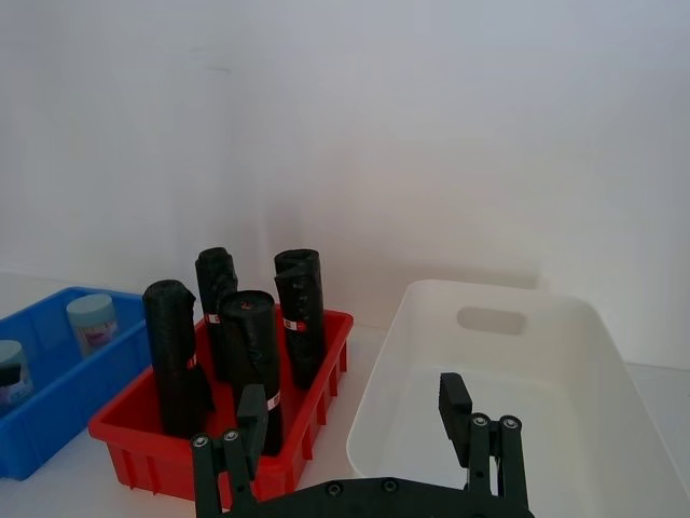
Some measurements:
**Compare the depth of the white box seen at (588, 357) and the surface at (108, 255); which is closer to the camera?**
Looks like the white box seen at (588, 357).

